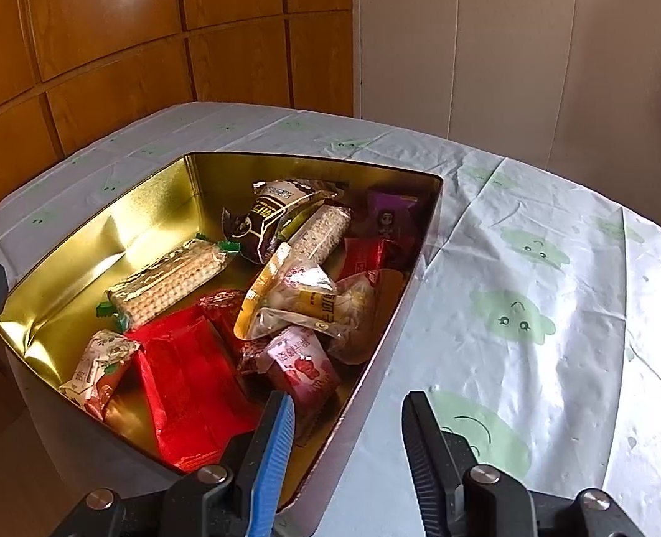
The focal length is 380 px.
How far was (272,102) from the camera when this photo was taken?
1.134 meters

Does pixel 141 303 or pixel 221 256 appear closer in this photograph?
pixel 141 303

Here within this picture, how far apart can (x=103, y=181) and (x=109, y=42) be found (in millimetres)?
434

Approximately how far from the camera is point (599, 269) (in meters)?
0.279

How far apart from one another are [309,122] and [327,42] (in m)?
0.875

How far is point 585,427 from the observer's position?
173 mm

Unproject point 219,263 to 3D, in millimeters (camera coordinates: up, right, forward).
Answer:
(4, -82, 276)

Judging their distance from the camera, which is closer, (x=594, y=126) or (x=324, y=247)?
(x=324, y=247)

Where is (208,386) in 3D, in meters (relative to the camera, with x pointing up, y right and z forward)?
(-0.063, -0.067, 0.195)

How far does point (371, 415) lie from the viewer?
19.3cm

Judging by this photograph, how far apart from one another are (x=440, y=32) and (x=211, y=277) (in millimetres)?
1281

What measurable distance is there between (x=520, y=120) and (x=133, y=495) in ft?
4.556

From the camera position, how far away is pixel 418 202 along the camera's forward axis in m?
0.302

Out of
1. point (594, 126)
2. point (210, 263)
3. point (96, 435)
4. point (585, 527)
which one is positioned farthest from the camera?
point (594, 126)

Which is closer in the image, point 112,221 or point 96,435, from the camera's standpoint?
point 96,435

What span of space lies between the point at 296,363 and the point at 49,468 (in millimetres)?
193

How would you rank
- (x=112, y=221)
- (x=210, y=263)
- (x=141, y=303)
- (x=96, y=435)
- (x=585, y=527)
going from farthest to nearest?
(x=112, y=221), (x=210, y=263), (x=141, y=303), (x=96, y=435), (x=585, y=527)

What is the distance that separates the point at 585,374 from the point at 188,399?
243mm

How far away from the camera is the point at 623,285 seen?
26.2 centimetres

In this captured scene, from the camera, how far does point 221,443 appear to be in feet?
0.566

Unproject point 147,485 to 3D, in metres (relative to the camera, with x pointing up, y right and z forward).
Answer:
(-0.113, -0.100, 0.164)

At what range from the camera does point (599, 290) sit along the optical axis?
25.9 cm

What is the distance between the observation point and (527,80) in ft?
3.410
